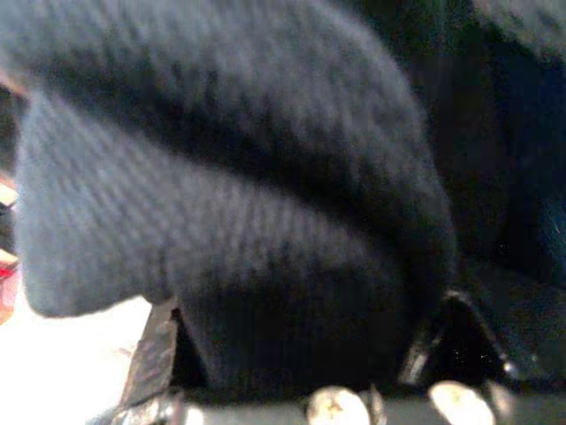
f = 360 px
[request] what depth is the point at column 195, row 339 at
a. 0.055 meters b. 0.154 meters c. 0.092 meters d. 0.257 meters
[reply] a.
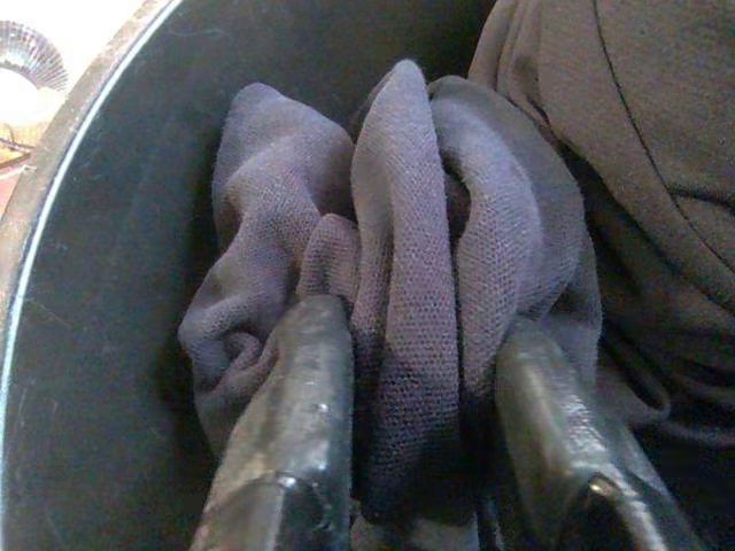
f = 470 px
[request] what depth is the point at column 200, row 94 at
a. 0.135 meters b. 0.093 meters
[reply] a.
